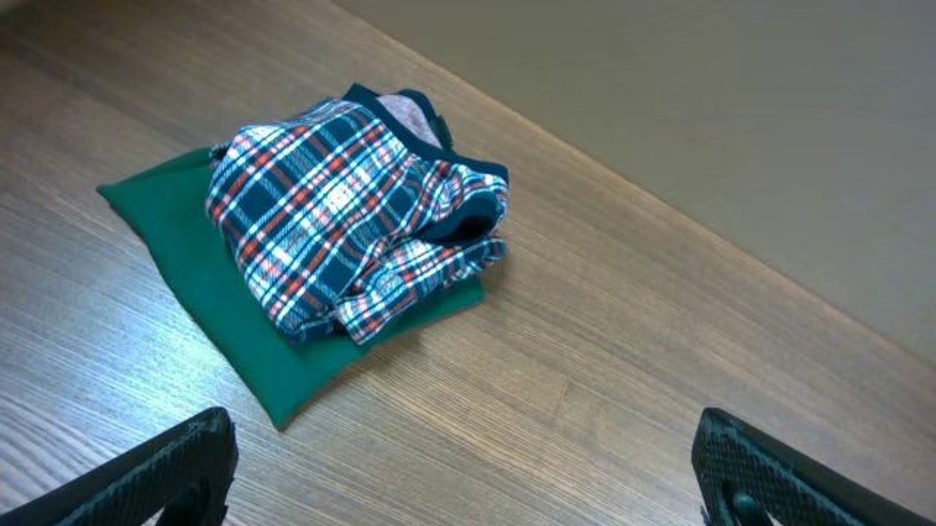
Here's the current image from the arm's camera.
By how much, and which way, is the plaid cloth at (356, 214) off to the side of the gripper? Use millimeters. Count right as positive.
-82
The green garment at (157, 199) sideways from the fingers: how far? Use millimeters. Positive means right.
-251
Report the distance the green garment at (157, 199) lies ahead of the fingertips along the gripper's heading. Use millimeters.
292
